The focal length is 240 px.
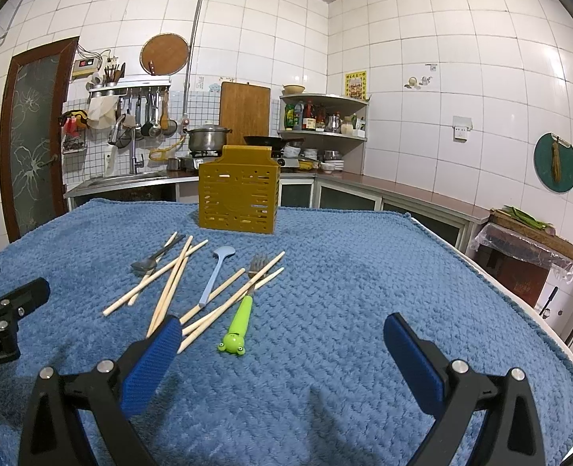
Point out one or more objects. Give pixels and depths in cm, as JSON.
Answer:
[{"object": "table", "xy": [360, 300], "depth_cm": 27.8}]

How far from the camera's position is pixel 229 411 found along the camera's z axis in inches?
5.21

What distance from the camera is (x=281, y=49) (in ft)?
5.656

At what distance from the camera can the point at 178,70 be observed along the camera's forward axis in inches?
52.87

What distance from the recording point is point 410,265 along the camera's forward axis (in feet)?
1.241

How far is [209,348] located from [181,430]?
0.275ft

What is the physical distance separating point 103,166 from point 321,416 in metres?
1.824

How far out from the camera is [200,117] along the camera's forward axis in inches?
62.53

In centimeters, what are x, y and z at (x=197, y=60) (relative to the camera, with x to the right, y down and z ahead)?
(-65.3, -129.7, 140.1)

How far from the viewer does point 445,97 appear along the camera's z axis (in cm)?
121.4

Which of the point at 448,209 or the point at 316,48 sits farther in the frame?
the point at 316,48

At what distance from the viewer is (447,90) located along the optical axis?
1.184m

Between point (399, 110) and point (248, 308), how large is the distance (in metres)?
1.888

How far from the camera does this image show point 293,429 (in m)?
0.123

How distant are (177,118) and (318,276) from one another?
1670mm

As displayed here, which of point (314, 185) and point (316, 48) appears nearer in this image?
point (314, 185)

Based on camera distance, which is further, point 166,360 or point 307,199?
point 307,199

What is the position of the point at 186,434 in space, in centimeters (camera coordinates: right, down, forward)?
(-6.5, 13.0, 10.9)
